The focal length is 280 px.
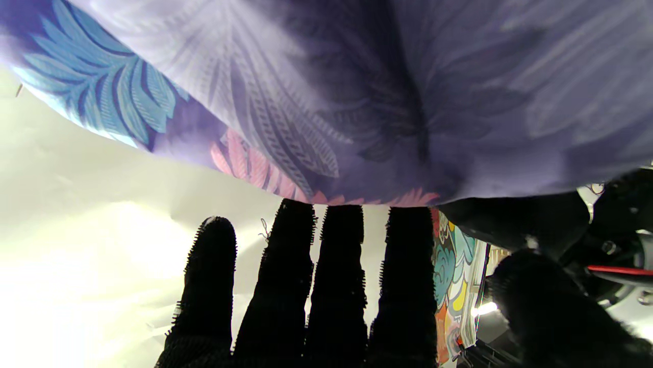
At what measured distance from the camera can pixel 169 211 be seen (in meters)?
0.581

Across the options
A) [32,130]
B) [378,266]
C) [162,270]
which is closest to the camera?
[32,130]

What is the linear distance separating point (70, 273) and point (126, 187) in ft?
0.580

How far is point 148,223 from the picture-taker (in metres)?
0.557

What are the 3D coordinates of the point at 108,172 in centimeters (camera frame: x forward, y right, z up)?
(50.4, -38.4, 2.6)

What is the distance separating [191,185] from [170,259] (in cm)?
17.1

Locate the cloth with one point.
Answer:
(357, 102)

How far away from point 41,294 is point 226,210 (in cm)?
35.6

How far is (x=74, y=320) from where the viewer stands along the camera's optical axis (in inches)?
20.32

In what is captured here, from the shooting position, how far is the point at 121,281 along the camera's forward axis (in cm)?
55.6

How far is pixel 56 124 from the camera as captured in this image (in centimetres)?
46.4

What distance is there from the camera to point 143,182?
542 millimetres

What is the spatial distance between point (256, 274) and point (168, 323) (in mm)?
228

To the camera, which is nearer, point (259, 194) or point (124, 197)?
point (124, 197)

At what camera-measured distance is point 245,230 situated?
737 millimetres

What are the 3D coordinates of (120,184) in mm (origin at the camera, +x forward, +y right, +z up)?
(517, -372, 5)

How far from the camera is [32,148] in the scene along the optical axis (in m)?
0.447

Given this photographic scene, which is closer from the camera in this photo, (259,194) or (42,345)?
(42,345)
